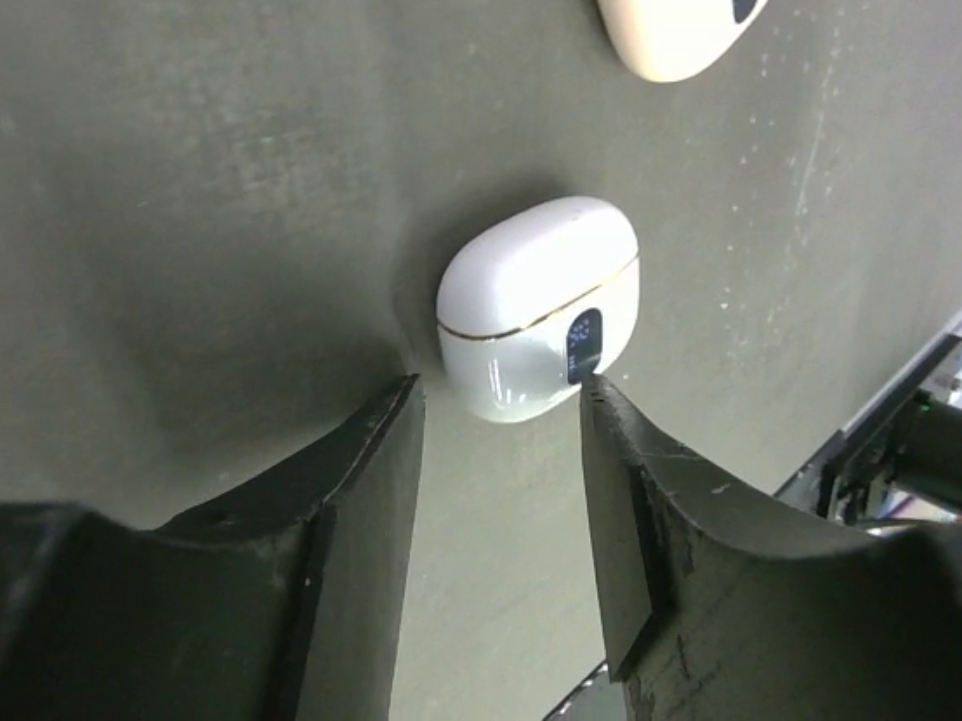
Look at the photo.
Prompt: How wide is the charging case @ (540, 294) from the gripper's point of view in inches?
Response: 2.0 inches

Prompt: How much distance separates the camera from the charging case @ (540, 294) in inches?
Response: 5.4 inches

